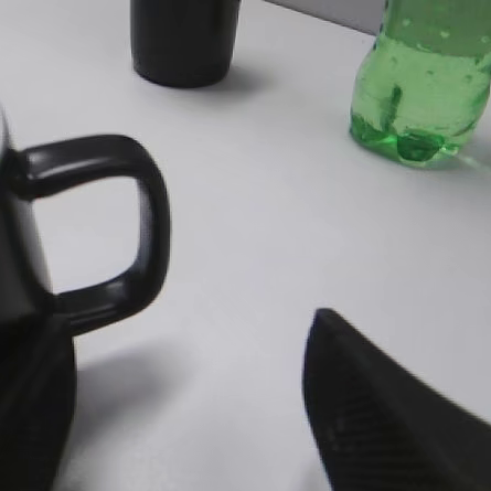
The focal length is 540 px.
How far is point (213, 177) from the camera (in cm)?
23.6
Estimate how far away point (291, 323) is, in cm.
17.6
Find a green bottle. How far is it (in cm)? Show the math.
Location: (423, 82)
Edge pixels: (374, 46), (488, 90)
Size in the image = sqrt((488 - 374)^2 + (90 - 46)^2) = 122 px
Actual size: about 5.3 cm
Distance from the camera = focal length * actual size / size in the image = 540 * 5.3 / 122 = 23.5 cm
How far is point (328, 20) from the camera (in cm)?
39.0
